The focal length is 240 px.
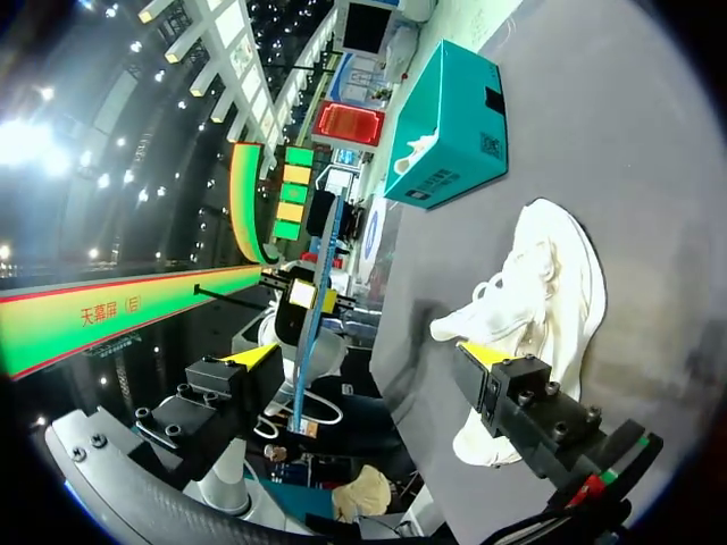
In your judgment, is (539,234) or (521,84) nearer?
(539,234)

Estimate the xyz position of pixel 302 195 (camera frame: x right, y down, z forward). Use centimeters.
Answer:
(-234.2, -232.5, 816.5)

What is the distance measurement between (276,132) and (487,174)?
968.4 cm

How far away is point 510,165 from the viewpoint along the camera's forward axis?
0.333 m

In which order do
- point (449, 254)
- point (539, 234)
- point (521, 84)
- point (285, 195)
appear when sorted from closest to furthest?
point (539, 234) → point (521, 84) → point (449, 254) → point (285, 195)

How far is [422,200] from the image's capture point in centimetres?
61.1

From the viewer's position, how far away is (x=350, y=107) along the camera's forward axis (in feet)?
23.002

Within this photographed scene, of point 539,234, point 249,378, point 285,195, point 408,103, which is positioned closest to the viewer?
point 249,378

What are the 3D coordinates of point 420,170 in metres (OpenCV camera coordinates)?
(0.101, -0.174, 0.436)

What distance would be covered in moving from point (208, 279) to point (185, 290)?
3.394 feet

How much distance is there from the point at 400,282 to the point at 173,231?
6.986 meters

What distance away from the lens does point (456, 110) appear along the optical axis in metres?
0.318

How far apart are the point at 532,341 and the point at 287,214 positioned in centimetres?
867.5

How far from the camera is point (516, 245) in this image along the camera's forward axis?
230mm

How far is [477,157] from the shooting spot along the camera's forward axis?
33.2 centimetres

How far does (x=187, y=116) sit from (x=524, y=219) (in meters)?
7.253

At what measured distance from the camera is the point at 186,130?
14.059 ft

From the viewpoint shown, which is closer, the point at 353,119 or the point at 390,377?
the point at 390,377

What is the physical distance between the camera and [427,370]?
48.4 cm

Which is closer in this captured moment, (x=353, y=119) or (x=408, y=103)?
(x=408, y=103)

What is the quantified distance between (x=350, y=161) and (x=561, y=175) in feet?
28.017

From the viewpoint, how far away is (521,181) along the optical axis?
304 mm

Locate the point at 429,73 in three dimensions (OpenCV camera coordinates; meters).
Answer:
(0.151, -0.461, 0.444)
